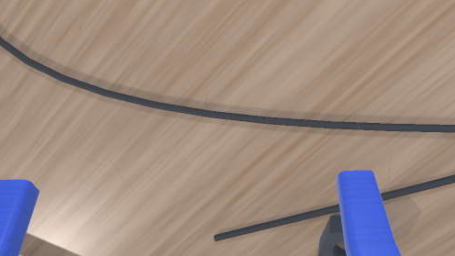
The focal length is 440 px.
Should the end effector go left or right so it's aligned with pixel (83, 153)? left
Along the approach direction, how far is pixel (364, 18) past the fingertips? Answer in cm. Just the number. 7.7
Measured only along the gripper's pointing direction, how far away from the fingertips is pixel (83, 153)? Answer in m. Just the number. 0.063
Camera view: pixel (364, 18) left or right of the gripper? right
